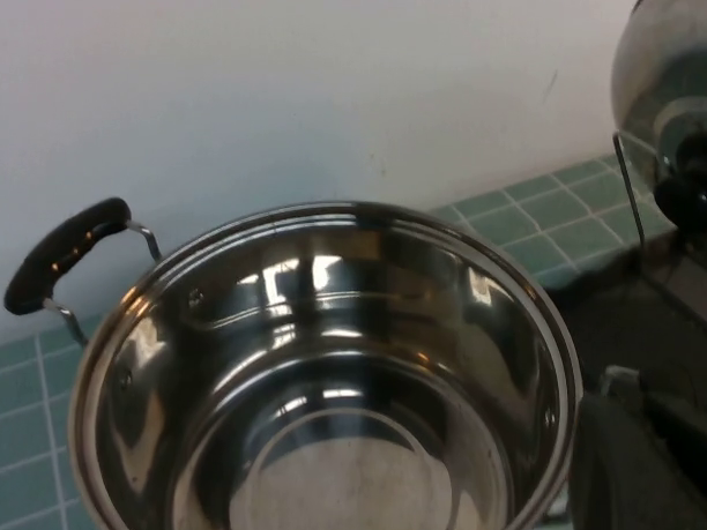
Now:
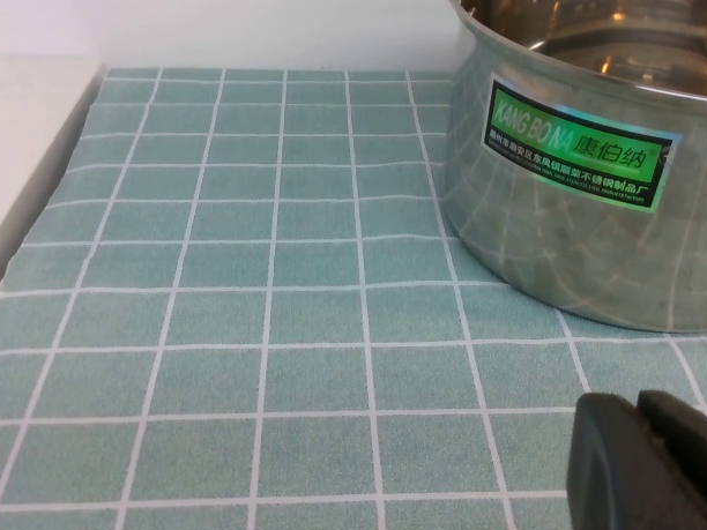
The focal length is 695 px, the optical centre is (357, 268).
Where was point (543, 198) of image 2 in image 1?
out of view
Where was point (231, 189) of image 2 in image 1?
out of view
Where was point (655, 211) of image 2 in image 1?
out of view
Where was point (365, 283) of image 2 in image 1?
out of view
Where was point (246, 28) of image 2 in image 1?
out of view
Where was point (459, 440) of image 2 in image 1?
out of view
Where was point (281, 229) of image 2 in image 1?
out of view
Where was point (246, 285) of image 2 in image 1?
out of view
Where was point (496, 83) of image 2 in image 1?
out of view
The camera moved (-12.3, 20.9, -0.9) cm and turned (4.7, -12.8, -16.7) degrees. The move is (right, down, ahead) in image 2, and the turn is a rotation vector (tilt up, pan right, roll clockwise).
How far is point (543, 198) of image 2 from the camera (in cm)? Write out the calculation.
In image 1: out of view, so can't triangulate
Estimated depth: about 32.8 cm
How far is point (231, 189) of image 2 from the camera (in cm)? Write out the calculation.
In image 1: out of view, so can't triangulate
Estimated depth: about 44.9 cm
